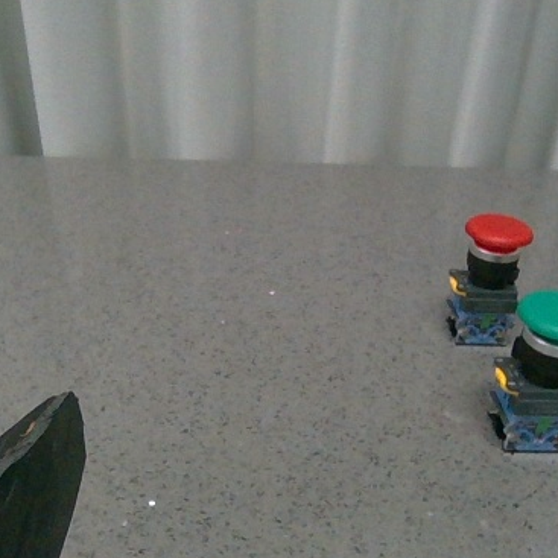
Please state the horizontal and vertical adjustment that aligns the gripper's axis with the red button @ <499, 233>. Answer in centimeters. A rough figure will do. 13 centimeters to the right, 8 centimeters down
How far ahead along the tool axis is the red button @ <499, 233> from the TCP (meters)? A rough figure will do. 0.23 meters
